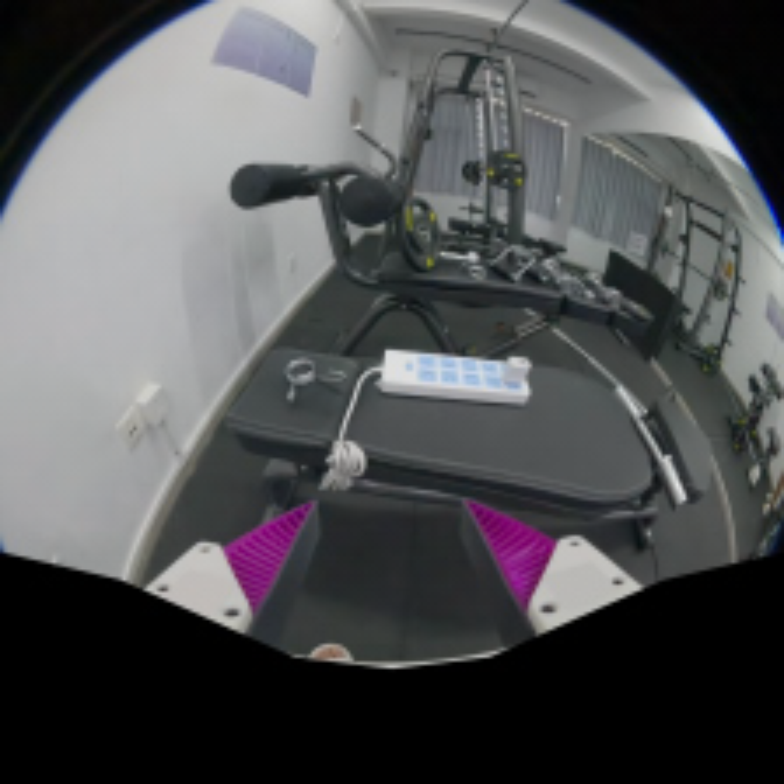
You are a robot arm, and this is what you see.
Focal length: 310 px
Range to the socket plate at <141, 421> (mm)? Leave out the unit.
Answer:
636
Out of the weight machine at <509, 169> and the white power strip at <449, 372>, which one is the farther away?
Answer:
weight machine
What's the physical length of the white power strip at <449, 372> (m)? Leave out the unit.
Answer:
0.287
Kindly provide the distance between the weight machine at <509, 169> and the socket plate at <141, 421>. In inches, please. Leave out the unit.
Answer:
96.1
